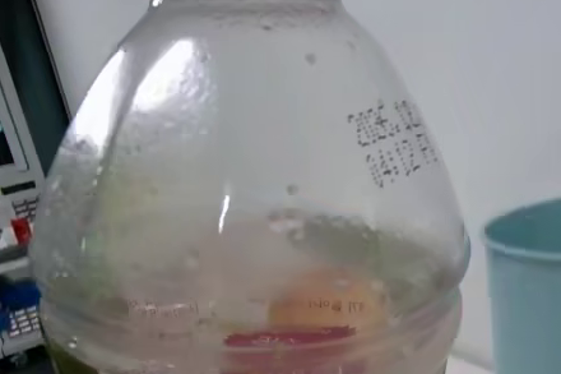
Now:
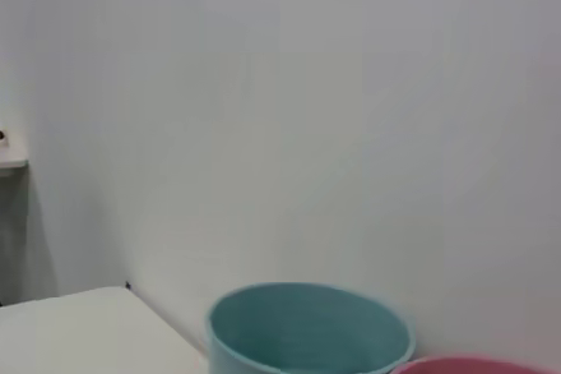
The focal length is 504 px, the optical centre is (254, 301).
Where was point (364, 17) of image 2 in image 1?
out of view
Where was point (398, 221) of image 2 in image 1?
out of view
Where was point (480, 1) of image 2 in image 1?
out of view
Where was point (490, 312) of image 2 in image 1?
out of view
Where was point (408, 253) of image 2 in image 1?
out of view
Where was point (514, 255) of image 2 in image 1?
out of view
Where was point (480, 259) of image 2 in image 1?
out of view
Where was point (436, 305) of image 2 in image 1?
out of view
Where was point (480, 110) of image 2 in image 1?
out of view
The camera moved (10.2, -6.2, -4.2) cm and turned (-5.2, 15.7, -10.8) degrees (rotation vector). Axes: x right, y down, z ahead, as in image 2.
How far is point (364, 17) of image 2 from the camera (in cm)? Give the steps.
Match in image 1: out of view, so can't triangulate
Depth: about 42.2 cm
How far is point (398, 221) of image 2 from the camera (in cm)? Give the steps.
Match in image 1: out of view, so can't triangulate
Depth: about 43.6 cm
